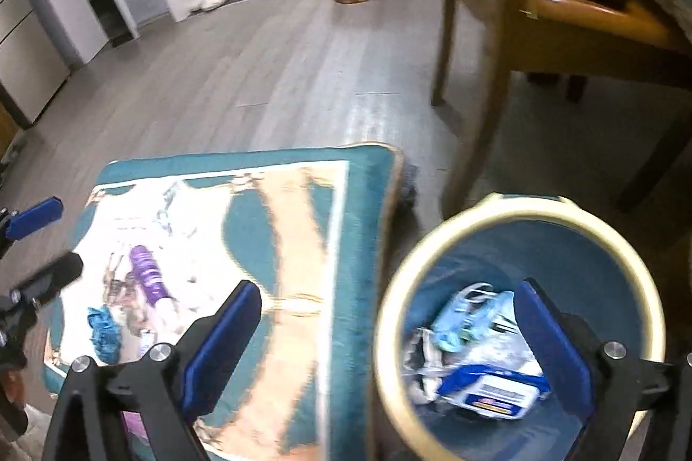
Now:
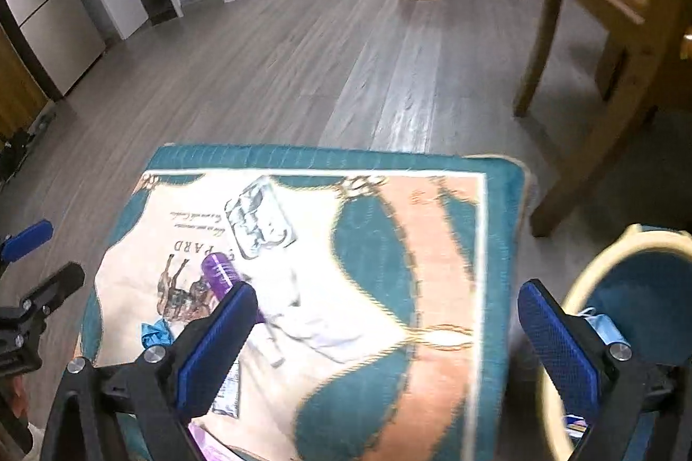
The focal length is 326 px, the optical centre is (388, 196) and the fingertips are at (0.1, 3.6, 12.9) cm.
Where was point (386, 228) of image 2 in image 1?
[261, 215]
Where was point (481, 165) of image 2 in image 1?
[345, 153]
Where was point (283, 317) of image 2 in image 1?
[182, 292]
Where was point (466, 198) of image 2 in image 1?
[327, 183]
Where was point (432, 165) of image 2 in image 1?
[302, 158]
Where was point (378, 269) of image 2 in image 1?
[253, 249]
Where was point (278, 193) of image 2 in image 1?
[186, 193]
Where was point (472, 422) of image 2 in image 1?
[324, 383]
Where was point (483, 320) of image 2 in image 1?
[334, 289]
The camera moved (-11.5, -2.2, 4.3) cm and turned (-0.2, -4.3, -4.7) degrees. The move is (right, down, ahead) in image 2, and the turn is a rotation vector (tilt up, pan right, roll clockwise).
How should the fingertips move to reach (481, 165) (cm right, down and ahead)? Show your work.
Match in image 1: (345, 153)
Lens distortion: small
With the camera's turn undone = (345, 153) rotated by (0.2, 4.3, 4.7) degrees = (373, 150)
Shift in x = 373 - 481 = -108 px
Pixels from centre = 373 - 388 = -15 px
Depth = (focal length * move right - pixels from centre * move ahead) / shift = (326 * (-11.5) - (-15) * 4.3) / (-108) = (-3749 - (-64.5)) / (-108) = -3684.5 / (-108) = 34.1 cm
Right of the camera: about 10.0 cm
Down from the camera: about -3.4 cm
From the fingertips = (right, down, depth) - fingertips = (10.0, -3.4, 34.1) - (0.1, 3.6, 12.9) = (9.9, -7.0, 21.2) cm
Between the fingers? no
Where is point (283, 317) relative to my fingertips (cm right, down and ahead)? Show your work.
Match in image 1: (182, 292)
Lens distortion: too large to triangulate
Depth by eye: about 27.5 cm
Right of the camera: about -9.7 cm
Down from the camera: about 11.1 cm
From the fingertips = (right, down, depth) - fingertips = (-9.7, 11.1, 27.5) - (0.1, 3.6, 12.9) = (-9.8, 7.5, 14.6) cm
Between the fingers? no
